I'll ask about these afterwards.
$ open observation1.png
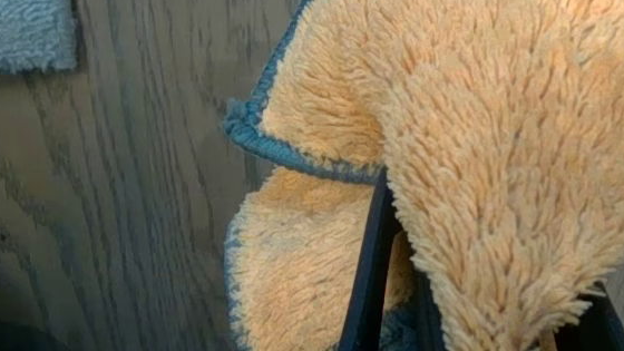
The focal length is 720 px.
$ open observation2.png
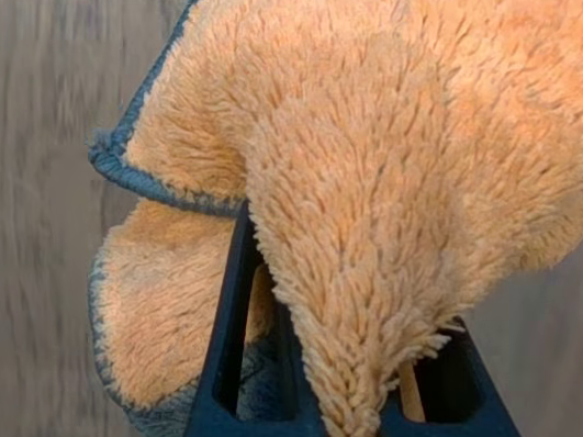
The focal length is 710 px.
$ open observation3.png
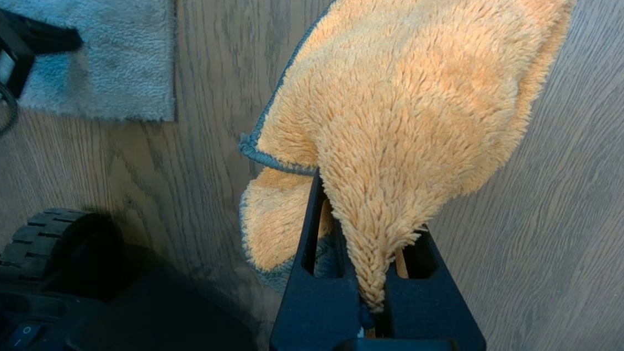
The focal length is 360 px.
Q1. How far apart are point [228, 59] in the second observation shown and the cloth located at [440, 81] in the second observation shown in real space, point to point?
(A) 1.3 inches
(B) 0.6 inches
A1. (A) 1.3 inches

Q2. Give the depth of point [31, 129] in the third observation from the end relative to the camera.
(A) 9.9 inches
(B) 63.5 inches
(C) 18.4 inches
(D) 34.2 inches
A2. (C) 18.4 inches

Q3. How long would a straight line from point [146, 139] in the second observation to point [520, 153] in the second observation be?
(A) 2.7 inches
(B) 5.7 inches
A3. (A) 2.7 inches

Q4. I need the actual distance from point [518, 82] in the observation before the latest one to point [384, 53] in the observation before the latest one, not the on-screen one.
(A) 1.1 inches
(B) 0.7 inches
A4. (B) 0.7 inches

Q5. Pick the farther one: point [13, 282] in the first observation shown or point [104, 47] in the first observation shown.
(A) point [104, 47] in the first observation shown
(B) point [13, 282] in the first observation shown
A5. (B) point [13, 282] in the first observation shown

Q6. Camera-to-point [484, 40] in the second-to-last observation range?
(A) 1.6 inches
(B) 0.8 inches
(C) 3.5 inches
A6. (C) 3.5 inches

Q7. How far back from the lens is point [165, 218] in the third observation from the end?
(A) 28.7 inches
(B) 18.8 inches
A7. (B) 18.8 inches

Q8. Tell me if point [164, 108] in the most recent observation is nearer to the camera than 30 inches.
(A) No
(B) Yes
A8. (B) Yes

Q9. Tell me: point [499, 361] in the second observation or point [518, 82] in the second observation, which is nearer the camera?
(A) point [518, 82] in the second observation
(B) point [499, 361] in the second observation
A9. (A) point [518, 82] in the second observation

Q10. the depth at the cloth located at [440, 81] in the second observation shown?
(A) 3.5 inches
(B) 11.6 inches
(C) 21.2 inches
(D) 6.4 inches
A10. (A) 3.5 inches

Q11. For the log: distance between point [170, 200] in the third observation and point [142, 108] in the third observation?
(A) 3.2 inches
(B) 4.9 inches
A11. (B) 4.9 inches

